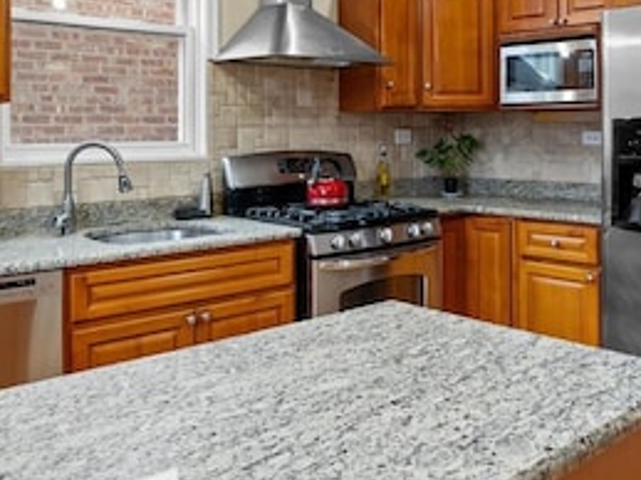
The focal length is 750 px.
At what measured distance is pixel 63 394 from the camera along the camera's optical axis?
1.18 metres

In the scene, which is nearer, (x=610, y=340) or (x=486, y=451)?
(x=486, y=451)

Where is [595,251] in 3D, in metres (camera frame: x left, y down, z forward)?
(-1.24, 0.04, 3.34)

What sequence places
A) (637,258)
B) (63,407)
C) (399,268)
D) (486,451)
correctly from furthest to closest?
(399,268) > (637,258) > (63,407) > (486,451)

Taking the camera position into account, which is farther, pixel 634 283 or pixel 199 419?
pixel 634 283

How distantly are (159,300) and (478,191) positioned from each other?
8.01 feet

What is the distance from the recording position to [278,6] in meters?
3.57

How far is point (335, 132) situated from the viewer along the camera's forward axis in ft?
13.7

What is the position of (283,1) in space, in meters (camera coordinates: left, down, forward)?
(0.18, -1.21, 3.63)

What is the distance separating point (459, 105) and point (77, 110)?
2.00 meters

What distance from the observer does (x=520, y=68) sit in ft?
12.8

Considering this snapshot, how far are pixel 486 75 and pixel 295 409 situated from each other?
3321mm

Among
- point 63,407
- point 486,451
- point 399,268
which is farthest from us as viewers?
point 399,268

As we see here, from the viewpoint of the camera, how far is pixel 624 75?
2872mm

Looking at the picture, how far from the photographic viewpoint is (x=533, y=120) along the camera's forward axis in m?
4.28

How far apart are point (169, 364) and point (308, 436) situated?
395 millimetres

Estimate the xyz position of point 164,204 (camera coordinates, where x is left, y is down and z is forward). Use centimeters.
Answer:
(71, -18, 350)

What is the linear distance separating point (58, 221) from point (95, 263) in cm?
61

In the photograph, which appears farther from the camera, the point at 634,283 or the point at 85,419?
the point at 634,283

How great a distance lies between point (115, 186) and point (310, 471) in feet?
8.68

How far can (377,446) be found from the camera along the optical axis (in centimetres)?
97

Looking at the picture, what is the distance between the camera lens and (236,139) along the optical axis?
3746mm

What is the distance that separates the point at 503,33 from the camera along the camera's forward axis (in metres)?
4.00
